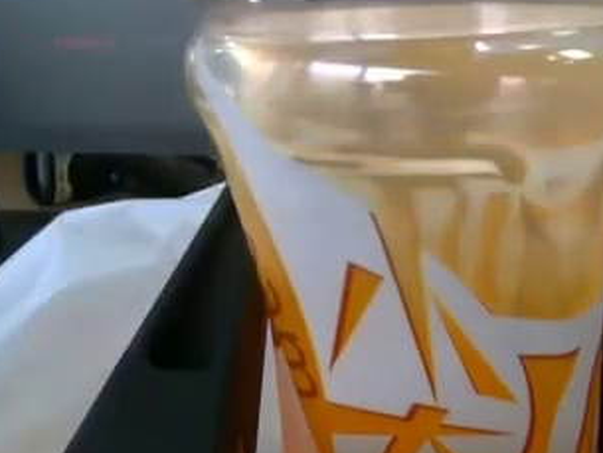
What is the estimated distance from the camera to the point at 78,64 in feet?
1.16

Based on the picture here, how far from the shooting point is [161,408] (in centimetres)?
7.5

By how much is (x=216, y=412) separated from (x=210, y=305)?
18 millimetres

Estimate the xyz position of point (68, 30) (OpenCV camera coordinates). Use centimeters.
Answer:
(-12.4, -10.4, 35.3)

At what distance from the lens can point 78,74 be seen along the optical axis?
356 mm

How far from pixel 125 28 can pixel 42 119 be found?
7.1cm

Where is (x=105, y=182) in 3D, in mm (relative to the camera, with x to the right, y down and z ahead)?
(-164, -37, 562)

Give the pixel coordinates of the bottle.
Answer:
(449, 240)

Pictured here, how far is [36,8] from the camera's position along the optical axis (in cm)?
35.5

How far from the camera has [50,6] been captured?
35.3 cm

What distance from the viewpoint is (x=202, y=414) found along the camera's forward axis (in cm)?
7.5

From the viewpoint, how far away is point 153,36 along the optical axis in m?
0.34

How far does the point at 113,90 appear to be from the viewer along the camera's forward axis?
13.87 inches
